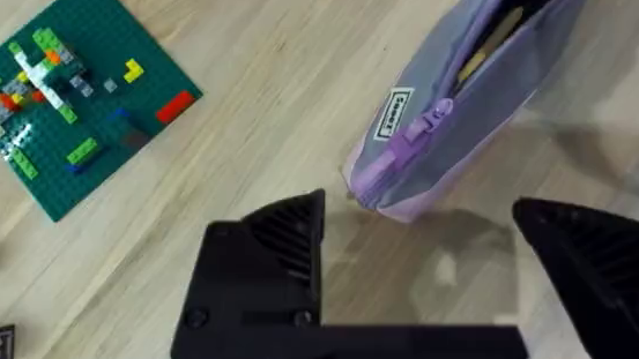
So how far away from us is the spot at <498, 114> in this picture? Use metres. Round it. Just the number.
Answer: 0.29
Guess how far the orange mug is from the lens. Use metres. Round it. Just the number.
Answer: Orange mug not found
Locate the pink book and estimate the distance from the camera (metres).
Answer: Not in frame
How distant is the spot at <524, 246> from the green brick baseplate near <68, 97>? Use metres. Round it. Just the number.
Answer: 0.39
